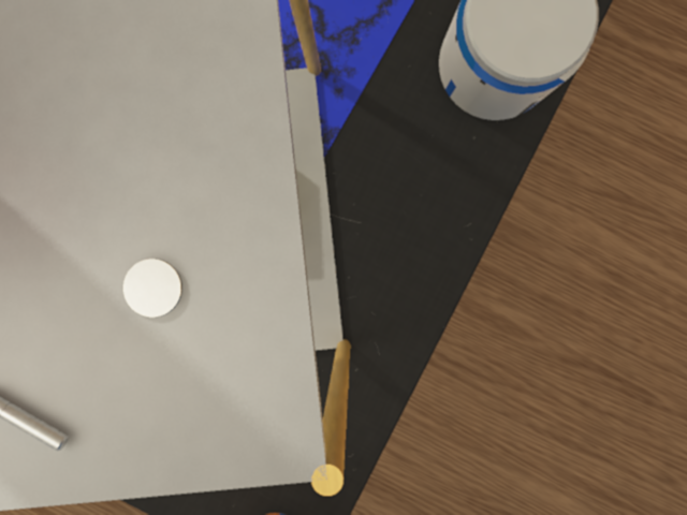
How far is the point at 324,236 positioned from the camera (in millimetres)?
536

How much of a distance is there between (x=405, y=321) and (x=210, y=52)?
35.1 cm

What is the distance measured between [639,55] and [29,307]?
1.456 metres

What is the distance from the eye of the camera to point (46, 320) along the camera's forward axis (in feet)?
0.755

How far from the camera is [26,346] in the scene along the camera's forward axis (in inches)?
9.07

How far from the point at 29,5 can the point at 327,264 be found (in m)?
0.334

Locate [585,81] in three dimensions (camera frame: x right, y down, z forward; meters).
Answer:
(0.502, -0.366, 1.422)

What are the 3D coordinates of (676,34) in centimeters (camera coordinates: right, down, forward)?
(68.8, -45.9, 141.8)

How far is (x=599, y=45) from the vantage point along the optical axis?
142.1 centimetres

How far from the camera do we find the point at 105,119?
0.229 meters

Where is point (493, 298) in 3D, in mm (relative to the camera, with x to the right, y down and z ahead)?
(313, 87, 1432)

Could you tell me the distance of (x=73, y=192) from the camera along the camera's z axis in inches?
9.03

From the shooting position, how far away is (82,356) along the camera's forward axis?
0.230m

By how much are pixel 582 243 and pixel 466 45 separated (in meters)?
1.075

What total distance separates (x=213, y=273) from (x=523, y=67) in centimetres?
27.9

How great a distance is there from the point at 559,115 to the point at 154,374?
1.343m

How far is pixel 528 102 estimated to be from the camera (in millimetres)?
476

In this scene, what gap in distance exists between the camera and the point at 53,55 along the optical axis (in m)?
0.229
